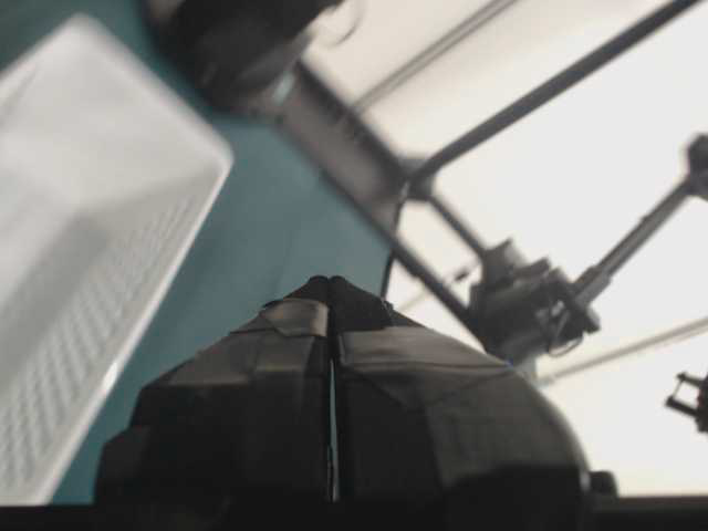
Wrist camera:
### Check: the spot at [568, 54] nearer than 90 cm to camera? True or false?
False.

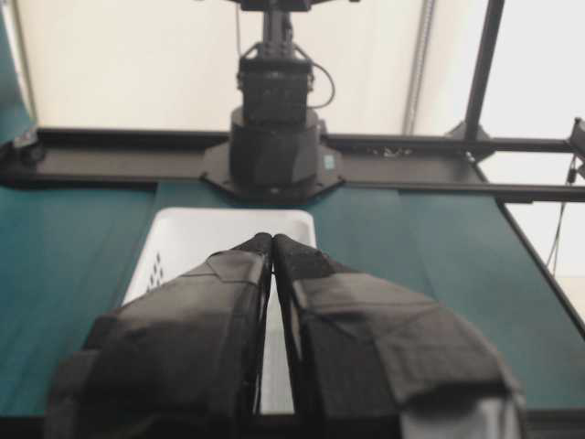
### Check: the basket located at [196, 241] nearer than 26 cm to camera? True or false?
False.

